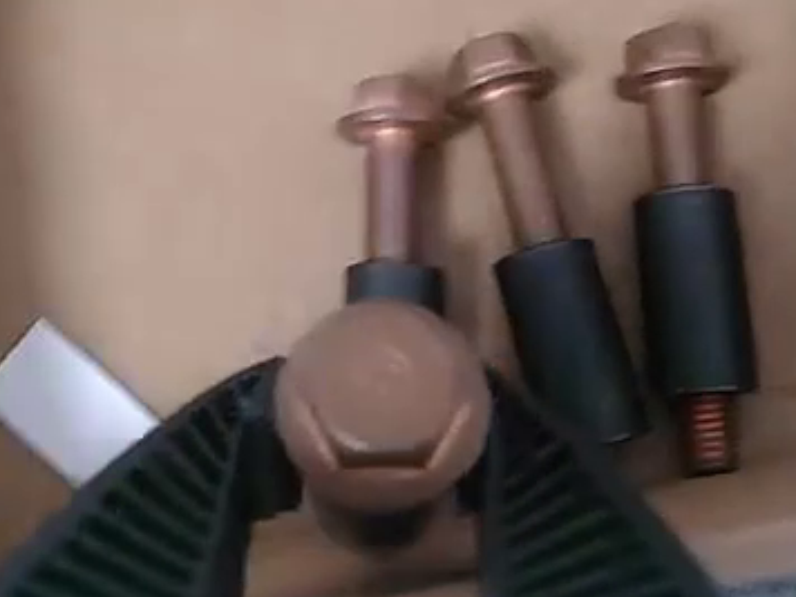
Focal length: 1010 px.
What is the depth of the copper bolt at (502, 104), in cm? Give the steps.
True span ~ 3.5 cm
Edge pixels: (497, 34), (512, 231)
Span in the image = sqrt((512 - 497)**2 + (231 - 34)**2) = 198 px
Depth = focal length * true span / span in the image = 1010 * 3.5 / 198 = 17.9 cm
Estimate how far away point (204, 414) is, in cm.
11.5
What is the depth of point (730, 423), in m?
0.167
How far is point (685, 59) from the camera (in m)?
0.173
